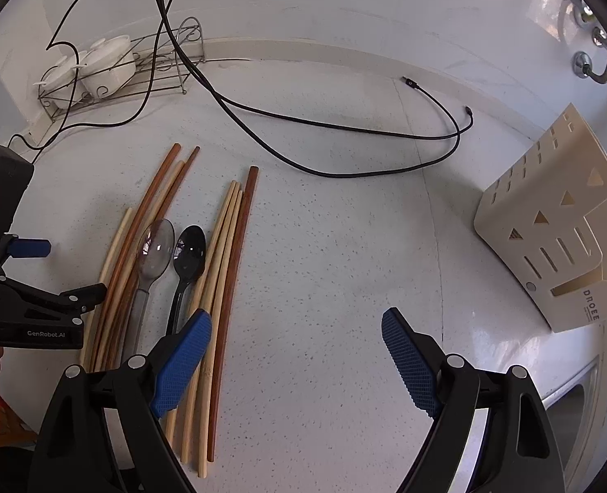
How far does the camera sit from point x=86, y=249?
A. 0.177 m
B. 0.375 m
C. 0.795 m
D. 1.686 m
A
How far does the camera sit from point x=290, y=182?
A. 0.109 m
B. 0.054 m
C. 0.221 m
C
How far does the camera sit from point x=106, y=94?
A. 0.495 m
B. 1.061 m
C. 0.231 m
C
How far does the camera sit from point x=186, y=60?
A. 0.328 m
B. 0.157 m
B
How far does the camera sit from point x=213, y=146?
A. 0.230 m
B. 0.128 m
A
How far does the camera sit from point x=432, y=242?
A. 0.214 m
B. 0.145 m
A
